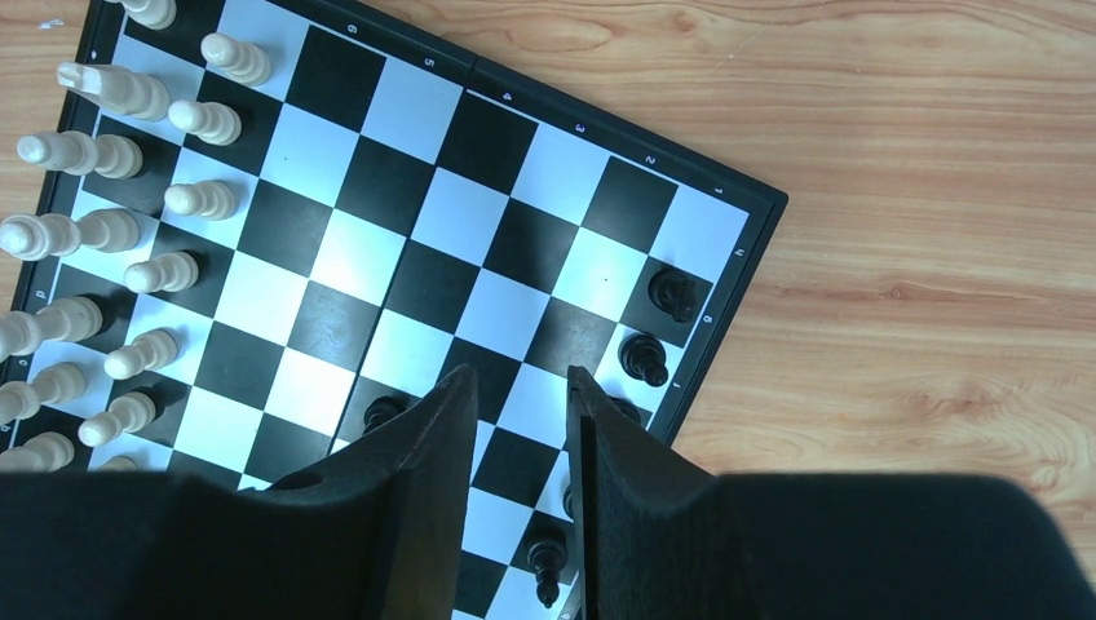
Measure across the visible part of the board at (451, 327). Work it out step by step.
Real span ≈ 28.1 cm
Edge pixels: (48, 174), (684, 415)
Span in pixels = √((684 − 48)² + (415 − 174)²) = 680 px
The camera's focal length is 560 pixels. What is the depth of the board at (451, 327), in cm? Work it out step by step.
Distance from the camera = focal length × real span ÷ span in pixels = 560 × 28.1 ÷ 680 = 23.1 cm
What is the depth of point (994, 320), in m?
0.27
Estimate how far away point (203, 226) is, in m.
0.23
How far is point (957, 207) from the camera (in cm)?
25.5
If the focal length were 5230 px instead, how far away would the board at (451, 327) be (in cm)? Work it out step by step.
Distance from the camera = focal length × real span ÷ span in pixels = 5230 × 28.1 ÷ 680 = 216.1 cm
